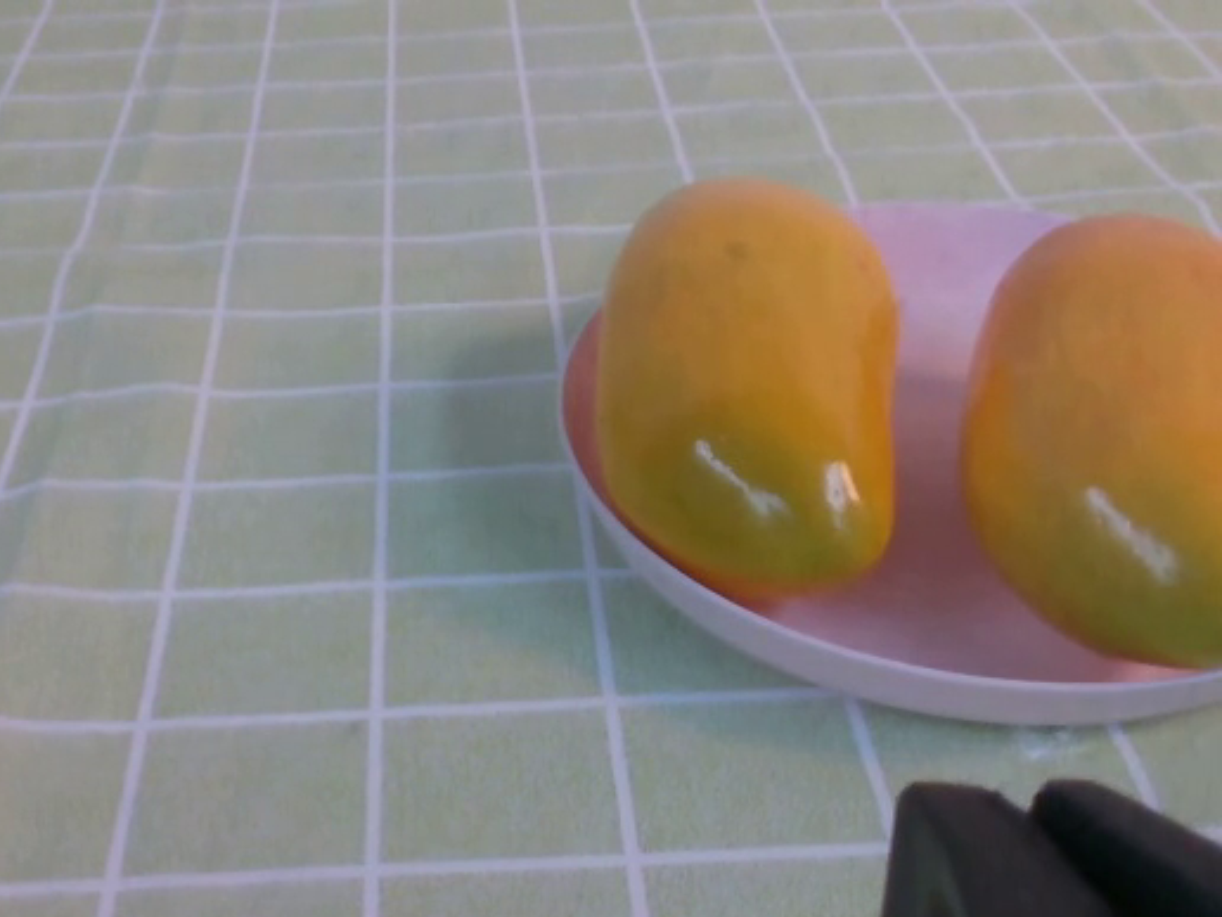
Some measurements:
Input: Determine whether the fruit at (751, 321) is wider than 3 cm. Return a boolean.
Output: True
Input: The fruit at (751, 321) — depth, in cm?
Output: Its depth is about 29.0 cm.
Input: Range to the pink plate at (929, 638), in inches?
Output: Maybe 11.6 in.
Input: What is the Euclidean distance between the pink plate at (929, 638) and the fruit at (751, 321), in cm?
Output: It comes to 7.5 cm.
